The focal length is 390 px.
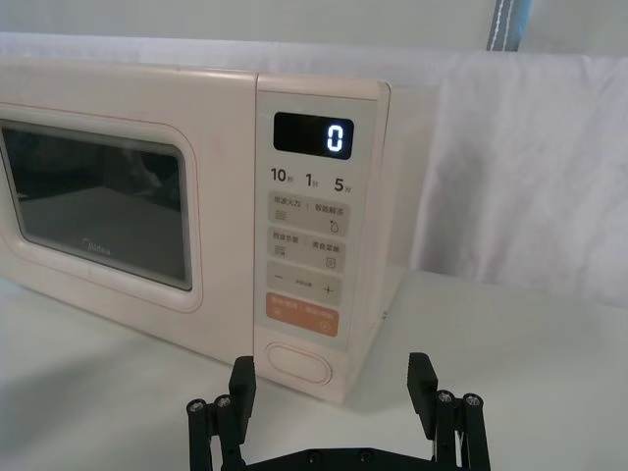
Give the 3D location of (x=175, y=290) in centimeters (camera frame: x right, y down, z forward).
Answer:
(-12.6, 4.8, 35.2)

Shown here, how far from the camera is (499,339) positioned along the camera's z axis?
42.8 cm

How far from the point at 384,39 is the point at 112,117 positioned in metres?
0.605

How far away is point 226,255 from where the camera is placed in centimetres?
31.2

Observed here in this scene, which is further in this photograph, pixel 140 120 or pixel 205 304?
pixel 205 304

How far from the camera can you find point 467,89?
1.824ft

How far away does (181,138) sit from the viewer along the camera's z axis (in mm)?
283

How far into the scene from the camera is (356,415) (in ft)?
1.042

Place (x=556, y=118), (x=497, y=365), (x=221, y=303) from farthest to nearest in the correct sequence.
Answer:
1. (x=556, y=118)
2. (x=497, y=365)
3. (x=221, y=303)

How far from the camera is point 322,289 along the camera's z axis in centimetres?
28.3

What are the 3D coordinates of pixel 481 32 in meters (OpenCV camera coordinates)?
(0.297, -0.362, 0.676)

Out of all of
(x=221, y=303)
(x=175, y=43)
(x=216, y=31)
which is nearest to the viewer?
(x=221, y=303)

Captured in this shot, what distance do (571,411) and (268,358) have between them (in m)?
0.271

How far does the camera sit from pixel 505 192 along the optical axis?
582 mm

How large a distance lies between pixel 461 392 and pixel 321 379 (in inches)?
5.27

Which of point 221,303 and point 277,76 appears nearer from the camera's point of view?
point 277,76

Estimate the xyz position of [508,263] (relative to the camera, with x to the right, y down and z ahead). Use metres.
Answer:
(0.311, 0.041, 0.612)

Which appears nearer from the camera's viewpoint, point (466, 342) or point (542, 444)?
point (542, 444)

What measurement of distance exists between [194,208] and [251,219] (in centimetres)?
4.9

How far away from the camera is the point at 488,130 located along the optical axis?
564 mm

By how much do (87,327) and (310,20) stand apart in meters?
0.698

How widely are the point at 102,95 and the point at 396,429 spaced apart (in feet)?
1.140

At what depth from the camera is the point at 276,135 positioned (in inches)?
9.94
